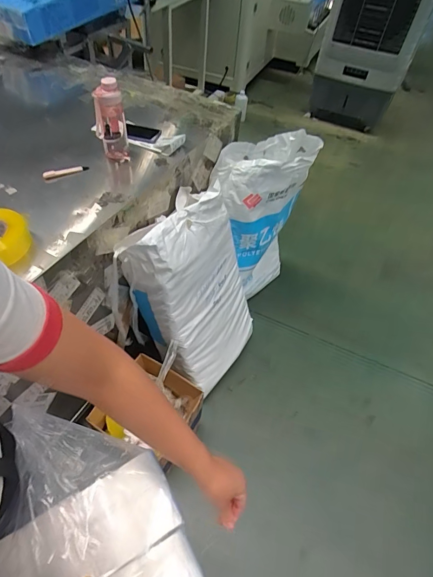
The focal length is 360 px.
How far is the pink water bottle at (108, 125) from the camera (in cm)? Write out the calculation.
Endpoints: (104, 77), (114, 161)
True size ≈ 24.9 cm
Apparent size = √((114 − 104)² + (161 − 77)²) = 85 px
Distance from the camera = focal length × true size / apparent size = 360 × 24.9 / 85 = 105.5 cm
